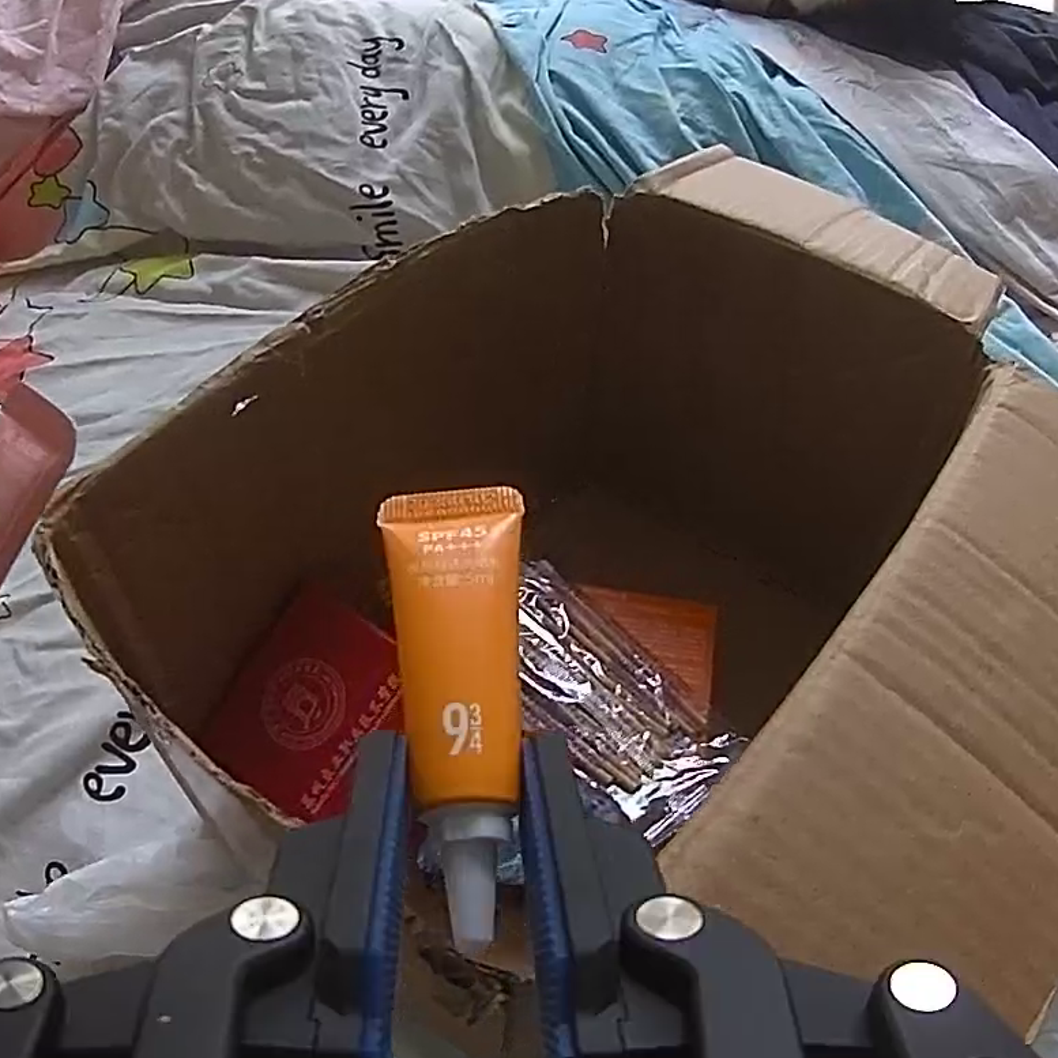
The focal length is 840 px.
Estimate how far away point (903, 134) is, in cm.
49.2
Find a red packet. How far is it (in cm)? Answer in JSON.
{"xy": [311, 691], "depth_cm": 26.9}
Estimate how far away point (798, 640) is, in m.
0.33
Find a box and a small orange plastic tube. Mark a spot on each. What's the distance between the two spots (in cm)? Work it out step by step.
Box: at (734, 390), depth ≈ 31.2 cm
Small orange plastic tube: at (447, 543), depth ≈ 13.5 cm
Gap across the image ≈ 12.5 cm
Depth gap = 31.2 − 13.5 = 17.7 cm
Total distance = √(gap across the image² + depth gap²) = √(12.5² + 17.7²) = 21.7 cm
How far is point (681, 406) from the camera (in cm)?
33.5
